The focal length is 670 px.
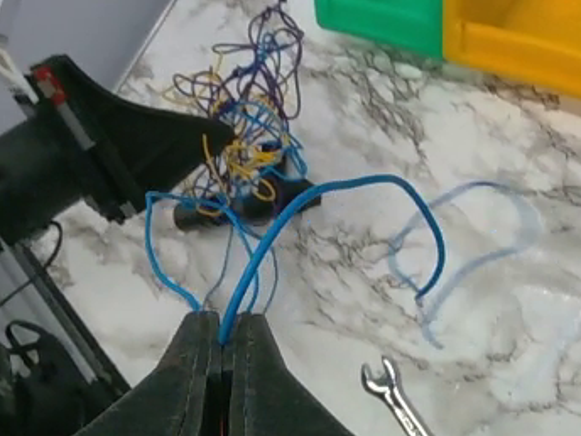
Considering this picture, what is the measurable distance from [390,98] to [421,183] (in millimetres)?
77

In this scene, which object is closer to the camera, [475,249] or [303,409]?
[303,409]

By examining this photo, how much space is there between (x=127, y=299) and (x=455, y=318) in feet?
1.002

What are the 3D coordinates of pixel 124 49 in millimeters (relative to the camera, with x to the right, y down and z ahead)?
(-190, -191, 753)

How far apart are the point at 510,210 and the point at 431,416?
0.135m

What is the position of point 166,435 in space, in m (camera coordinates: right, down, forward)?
(-0.015, 0.026, 0.077)

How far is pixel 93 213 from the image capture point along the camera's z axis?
0.661m

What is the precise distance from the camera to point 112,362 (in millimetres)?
574

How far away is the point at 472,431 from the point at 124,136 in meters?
0.265

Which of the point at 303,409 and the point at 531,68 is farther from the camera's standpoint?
the point at 531,68

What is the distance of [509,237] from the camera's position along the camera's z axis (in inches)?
16.21

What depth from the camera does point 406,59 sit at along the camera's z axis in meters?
0.501

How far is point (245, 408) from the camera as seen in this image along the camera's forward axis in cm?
8.7

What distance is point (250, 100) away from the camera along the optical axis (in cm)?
43.7

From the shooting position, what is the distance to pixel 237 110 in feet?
1.424

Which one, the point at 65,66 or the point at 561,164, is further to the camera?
the point at 561,164

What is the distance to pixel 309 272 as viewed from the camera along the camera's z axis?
0.486 metres

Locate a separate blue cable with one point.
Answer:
(282,220)
